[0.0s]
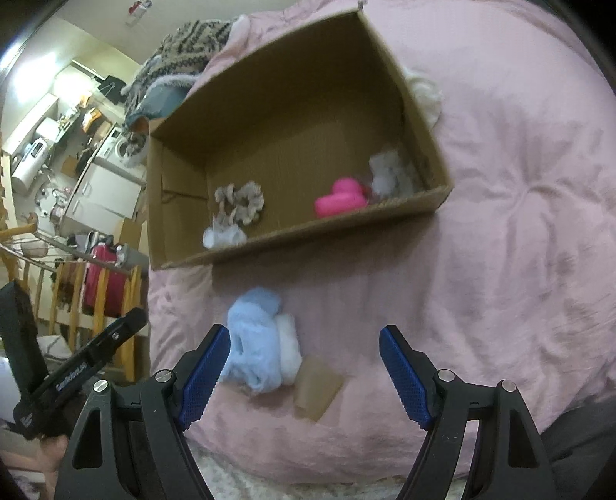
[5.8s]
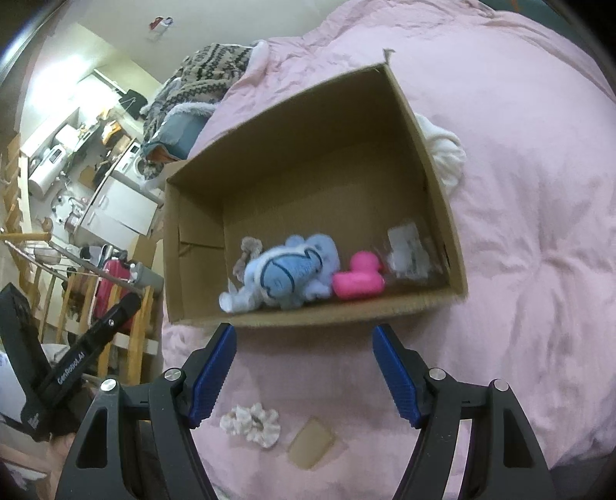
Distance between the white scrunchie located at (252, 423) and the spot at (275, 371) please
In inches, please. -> 2.5 inches
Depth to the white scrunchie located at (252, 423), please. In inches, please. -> 7.9 inches
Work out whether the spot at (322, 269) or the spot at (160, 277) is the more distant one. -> the spot at (160, 277)
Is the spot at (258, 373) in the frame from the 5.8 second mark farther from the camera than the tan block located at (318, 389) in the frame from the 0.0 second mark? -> yes
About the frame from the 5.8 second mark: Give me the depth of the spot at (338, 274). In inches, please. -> 8.2 inches
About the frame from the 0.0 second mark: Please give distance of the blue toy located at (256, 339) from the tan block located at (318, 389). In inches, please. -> 2.5 inches
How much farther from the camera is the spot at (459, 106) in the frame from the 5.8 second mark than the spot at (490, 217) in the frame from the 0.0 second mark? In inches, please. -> 3.5 inches
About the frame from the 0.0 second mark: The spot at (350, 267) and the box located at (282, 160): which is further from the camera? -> the box located at (282, 160)
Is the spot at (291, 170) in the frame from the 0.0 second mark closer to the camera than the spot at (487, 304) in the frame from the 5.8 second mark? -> no
